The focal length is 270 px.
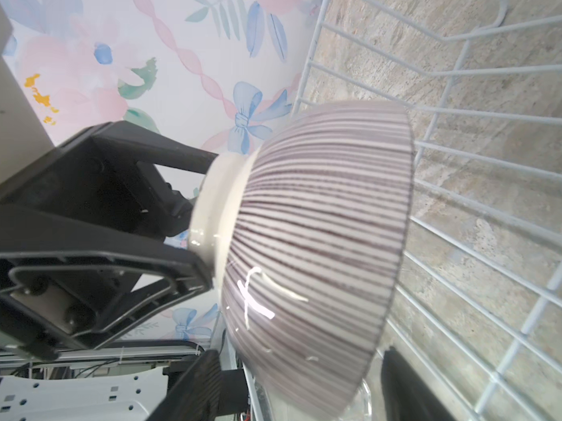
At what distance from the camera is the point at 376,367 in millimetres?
237

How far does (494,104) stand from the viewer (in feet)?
0.591

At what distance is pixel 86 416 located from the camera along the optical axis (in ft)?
1.171

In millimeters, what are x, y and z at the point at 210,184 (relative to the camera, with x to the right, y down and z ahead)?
(-23, -8, 91)

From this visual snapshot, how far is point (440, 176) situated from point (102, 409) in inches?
18.60

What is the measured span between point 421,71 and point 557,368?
0.752 feet

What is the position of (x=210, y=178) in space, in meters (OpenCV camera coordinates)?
(-0.023, -0.010, 0.092)

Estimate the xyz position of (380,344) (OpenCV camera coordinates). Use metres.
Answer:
(0.092, 0.115, 0.239)

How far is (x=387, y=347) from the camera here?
23.1cm

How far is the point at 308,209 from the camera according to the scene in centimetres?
6.6

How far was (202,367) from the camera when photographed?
8.4 cm

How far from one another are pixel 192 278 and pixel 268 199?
4.2cm

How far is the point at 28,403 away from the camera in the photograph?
341 millimetres

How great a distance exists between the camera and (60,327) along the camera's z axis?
112 millimetres

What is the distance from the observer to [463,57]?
8.15 inches

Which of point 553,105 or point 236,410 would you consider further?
point 236,410

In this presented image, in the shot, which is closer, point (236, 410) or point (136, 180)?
point (136, 180)

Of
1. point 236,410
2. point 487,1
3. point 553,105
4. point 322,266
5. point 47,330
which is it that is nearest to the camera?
point 322,266

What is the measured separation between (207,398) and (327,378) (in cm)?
4.2

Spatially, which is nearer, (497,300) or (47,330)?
(47,330)

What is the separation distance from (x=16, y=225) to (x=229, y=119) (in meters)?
0.526

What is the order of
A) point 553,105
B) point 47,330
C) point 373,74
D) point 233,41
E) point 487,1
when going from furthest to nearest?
point 233,41 → point 373,74 → point 487,1 → point 553,105 → point 47,330

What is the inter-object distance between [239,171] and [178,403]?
0.063 metres
